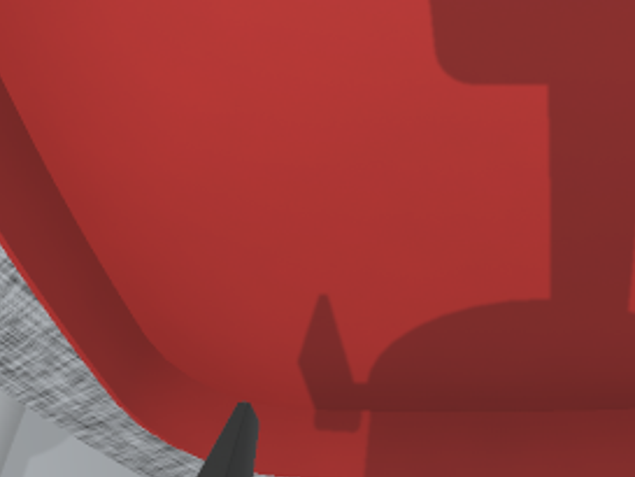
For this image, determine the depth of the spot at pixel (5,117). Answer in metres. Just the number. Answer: 0.166
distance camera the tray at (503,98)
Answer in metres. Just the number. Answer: 0.142
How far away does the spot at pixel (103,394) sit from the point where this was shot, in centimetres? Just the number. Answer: 27.4
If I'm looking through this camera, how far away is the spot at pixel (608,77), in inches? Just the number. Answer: 5.2
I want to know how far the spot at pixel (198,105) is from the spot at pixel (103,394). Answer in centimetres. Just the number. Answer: 15.5
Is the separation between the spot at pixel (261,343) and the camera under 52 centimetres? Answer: Yep.
